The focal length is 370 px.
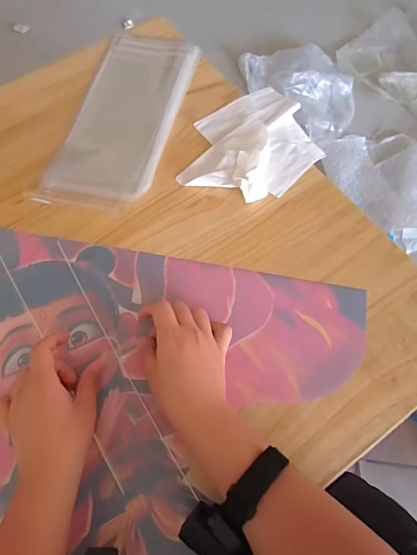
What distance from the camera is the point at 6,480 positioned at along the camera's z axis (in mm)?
396

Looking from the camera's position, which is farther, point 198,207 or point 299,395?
point 198,207

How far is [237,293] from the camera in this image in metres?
0.479

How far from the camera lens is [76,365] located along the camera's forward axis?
435 millimetres

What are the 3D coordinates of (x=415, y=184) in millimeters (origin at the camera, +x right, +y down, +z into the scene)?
(610, -276, 1089)

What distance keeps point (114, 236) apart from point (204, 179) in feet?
0.498

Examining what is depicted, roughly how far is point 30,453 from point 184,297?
0.770 ft

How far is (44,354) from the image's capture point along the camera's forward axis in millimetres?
387

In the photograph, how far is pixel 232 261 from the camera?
1.627 ft

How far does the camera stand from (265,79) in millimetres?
1234

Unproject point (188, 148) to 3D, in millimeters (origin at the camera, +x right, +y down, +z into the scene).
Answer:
(-31, -198, 566)

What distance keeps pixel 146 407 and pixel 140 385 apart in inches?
1.02

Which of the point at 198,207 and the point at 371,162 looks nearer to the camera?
the point at 198,207

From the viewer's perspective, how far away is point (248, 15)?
1.580 metres

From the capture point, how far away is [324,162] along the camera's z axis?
3.713 feet

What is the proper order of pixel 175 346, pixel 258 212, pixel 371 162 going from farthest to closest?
pixel 371 162
pixel 258 212
pixel 175 346

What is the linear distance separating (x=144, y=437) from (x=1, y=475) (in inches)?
6.14

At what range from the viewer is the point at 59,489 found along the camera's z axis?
0.330m

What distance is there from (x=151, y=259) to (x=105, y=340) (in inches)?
4.77

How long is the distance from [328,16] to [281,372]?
157.0cm

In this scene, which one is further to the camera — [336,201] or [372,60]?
[372,60]

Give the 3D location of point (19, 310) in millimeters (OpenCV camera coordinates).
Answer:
(-240, 42, 469)

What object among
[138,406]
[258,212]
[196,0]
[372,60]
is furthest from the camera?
[196,0]
